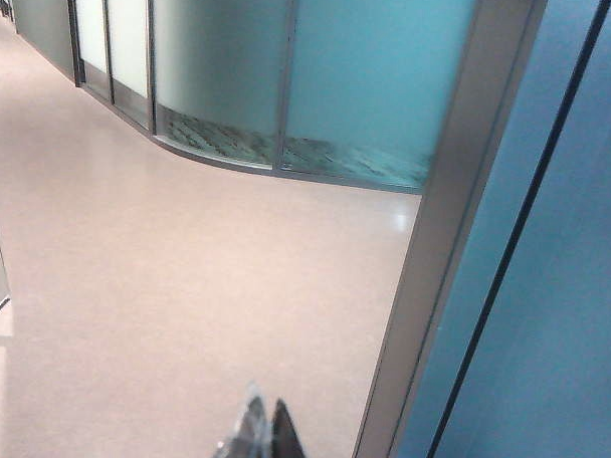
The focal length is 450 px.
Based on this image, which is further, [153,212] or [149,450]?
[153,212]

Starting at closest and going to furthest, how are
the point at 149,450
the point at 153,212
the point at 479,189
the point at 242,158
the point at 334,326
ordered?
the point at 479,189 → the point at 149,450 → the point at 334,326 → the point at 153,212 → the point at 242,158

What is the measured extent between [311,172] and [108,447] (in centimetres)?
193.8

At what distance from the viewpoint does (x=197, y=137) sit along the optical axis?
2.802m

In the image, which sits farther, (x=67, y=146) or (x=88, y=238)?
(x=67, y=146)

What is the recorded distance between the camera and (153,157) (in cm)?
272.7

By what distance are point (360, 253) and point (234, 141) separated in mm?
1159

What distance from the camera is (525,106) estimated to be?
0.707 feet

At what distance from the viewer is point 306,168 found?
2.734 metres

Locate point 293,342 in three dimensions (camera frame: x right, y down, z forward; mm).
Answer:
(-37, 368, 1465)

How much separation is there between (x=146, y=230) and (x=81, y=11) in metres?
2.287

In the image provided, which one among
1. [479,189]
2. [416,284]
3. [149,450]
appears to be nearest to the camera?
[479,189]

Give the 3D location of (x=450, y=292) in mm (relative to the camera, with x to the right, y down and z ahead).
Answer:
(84, 37, 264)

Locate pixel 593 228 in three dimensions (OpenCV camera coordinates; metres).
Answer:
(0.156, 0.000, 0.246)

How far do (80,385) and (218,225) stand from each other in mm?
993

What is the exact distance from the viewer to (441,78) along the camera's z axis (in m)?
2.415

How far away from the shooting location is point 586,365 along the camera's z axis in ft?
0.952

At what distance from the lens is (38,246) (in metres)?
1.770

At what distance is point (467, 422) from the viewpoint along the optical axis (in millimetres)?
310

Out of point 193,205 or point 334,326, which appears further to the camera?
point 193,205

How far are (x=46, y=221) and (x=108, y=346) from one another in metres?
0.856

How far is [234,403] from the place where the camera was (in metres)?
1.227

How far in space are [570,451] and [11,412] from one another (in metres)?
1.249
